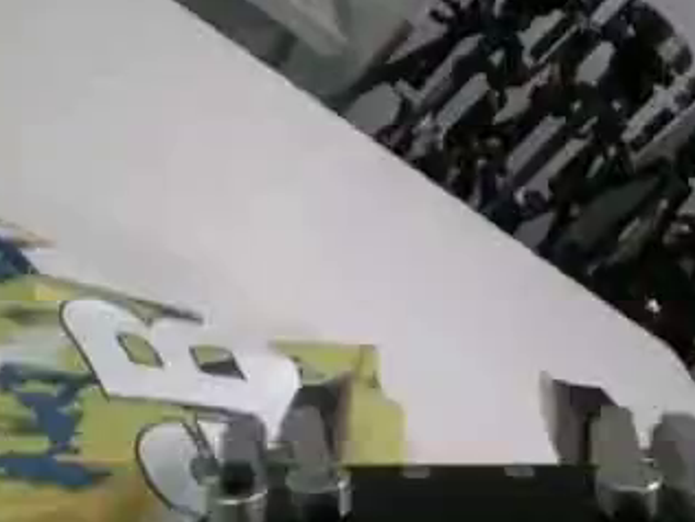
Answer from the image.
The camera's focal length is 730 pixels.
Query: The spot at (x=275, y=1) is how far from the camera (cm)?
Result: 97.7 cm.
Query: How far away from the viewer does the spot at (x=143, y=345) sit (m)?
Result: Looks like 0.287 m.
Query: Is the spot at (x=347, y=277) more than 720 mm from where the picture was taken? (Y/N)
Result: N
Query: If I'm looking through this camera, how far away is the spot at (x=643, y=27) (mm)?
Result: Somewhere near 1242 mm.
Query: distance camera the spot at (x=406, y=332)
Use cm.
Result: Its depth is about 44.2 cm.
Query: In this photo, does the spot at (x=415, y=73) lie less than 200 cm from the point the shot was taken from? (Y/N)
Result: Y
